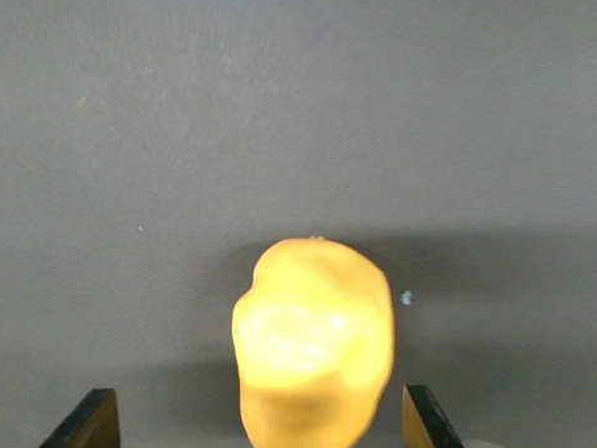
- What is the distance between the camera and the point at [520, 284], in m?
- 0.225 meters.
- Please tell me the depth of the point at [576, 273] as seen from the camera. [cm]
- 22.3 centimeters.
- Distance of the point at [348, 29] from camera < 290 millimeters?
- Yes.
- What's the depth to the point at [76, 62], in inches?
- 8.6 inches.
